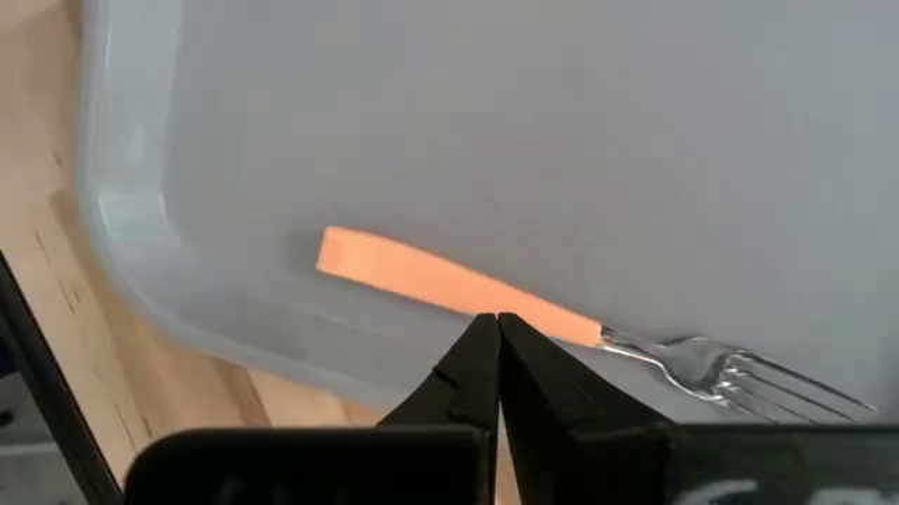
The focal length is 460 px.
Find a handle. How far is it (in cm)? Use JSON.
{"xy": [367, 258], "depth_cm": 17.7}
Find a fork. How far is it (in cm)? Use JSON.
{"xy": [717, 371], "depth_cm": 17.6}
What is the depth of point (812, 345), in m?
0.170
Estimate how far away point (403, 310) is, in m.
0.189
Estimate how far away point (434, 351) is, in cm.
18.6
